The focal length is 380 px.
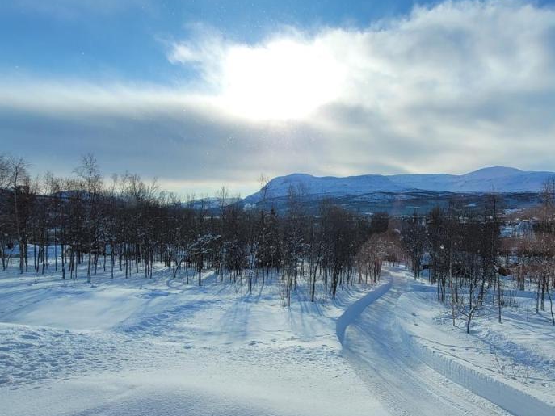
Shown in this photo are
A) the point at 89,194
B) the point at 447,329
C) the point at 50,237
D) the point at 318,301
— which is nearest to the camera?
the point at 447,329

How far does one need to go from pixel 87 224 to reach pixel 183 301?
2930 centimetres

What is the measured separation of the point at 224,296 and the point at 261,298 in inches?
117

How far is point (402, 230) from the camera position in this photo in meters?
69.2

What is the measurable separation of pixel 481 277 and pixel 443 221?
960 cm

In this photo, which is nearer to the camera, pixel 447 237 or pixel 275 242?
pixel 447 237

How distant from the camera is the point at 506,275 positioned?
48195mm

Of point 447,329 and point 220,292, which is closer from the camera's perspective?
point 447,329

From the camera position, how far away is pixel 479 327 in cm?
2071

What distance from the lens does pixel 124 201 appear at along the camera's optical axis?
63249 mm

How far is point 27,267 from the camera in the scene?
164 ft

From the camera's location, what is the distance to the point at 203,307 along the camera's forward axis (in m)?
24.0

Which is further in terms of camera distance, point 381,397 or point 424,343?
point 424,343

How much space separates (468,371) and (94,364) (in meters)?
11.5

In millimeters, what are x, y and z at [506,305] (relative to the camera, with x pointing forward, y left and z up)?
(30254, -20507, -8795)

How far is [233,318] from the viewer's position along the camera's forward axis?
20438 mm

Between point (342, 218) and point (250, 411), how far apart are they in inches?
1589

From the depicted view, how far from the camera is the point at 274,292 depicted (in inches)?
1376

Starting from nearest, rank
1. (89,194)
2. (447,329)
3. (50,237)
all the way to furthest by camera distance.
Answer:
(447,329)
(89,194)
(50,237)

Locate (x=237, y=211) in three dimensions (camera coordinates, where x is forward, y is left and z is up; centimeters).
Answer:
(5862, 520, -90)

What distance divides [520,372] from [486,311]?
1716 centimetres

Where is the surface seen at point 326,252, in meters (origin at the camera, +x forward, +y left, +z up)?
(38.94, -5.44, -4.83)

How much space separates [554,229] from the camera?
94.4 ft
